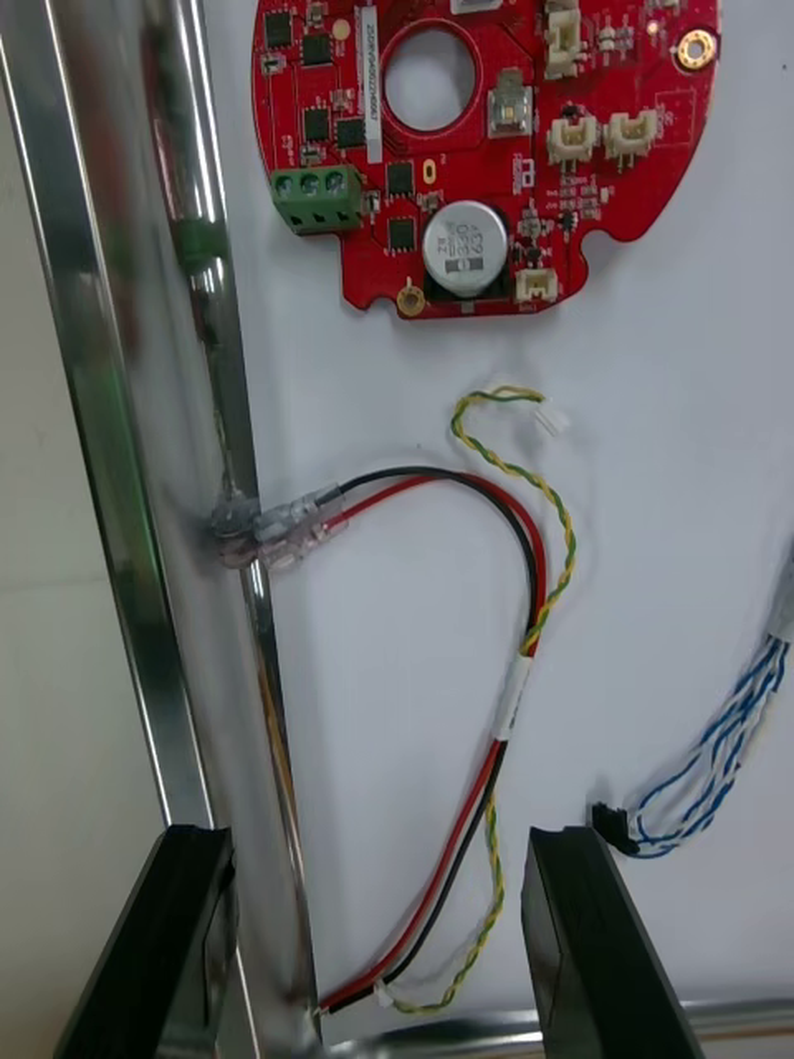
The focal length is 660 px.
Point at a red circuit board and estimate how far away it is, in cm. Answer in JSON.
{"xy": [621, 57], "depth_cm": 12.2}
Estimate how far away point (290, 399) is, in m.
0.151
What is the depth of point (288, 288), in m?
0.146
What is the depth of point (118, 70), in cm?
12.1
